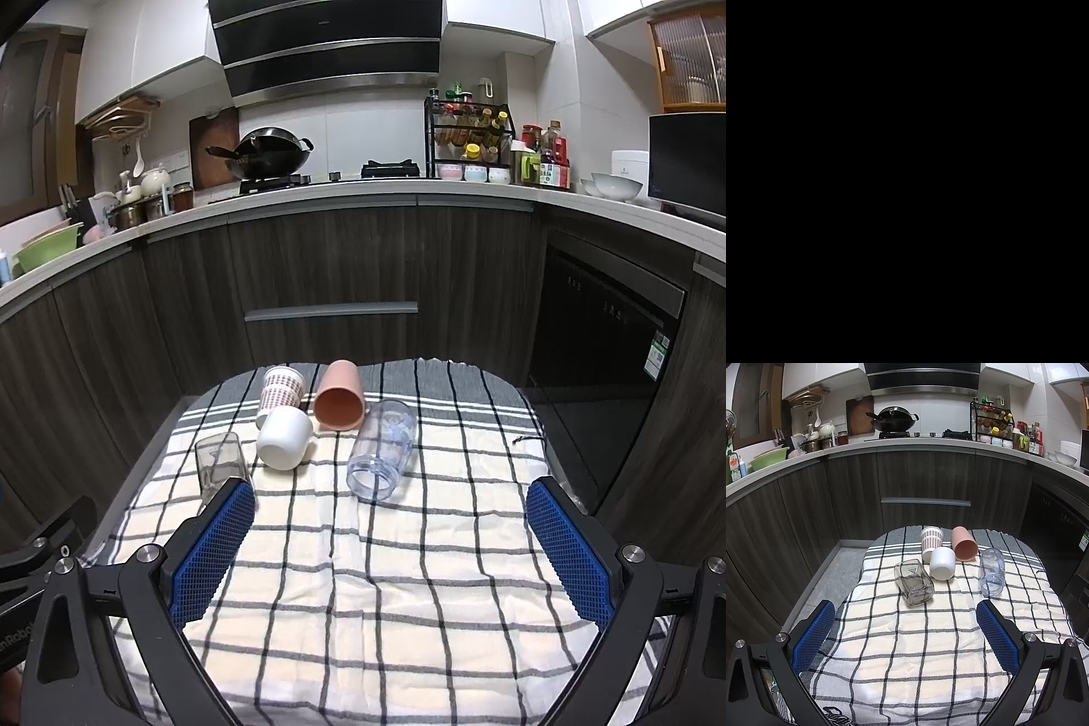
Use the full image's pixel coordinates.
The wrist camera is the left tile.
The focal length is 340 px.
nearer to lens (the pink cup located at column 339, row 403 / the surface at column 520, row 542): the surface at column 520, row 542
straight-line distance the pink cup located at column 339, row 403 to the checked cloth located at column 384, row 586: 27.9 cm
the red-patterned white cup located at column 278, row 390 distance from viewpoint: 49.8 cm
camera depth of the checked cloth located at column 384, row 586: 28.0 cm
the surface at column 657, row 477 depth (from camera): 42.1 cm
the surface at column 616, row 376 distance to camera: 58.2 cm
